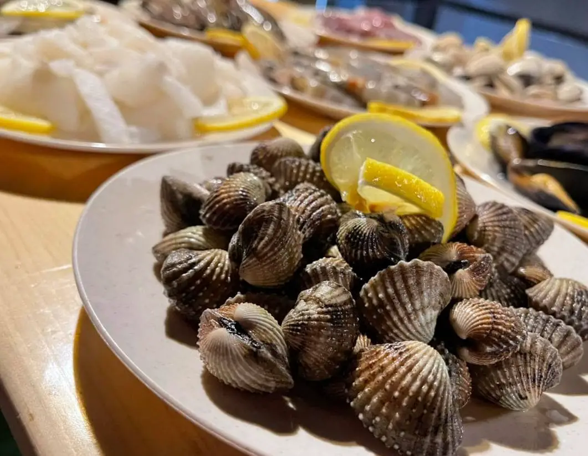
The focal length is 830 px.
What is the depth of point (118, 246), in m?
0.336
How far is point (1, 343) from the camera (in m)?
0.314
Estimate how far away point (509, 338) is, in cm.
29.0
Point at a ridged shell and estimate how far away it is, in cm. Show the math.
Position in the image: (321, 329)
Opposite edges: (312, 379), (331, 282)
Apparent size = √((331 - 312)² + (379 - 282)²) = 99 px
Actual size ≈ 3.4 cm
Depth = focal length × actual size / apparent size = 830 × 3.4 / 99 = 28.5 cm
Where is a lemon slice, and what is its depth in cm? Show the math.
Position in the image: (392, 153)
Opposite edges: (324, 138), (454, 185)
Apparent size = √((454 - 324)² + (185 - 138)²) = 138 px
Actual size ≈ 5.8 cm
Depth = focal length × actual size / apparent size = 830 × 5.8 / 138 = 34.9 cm
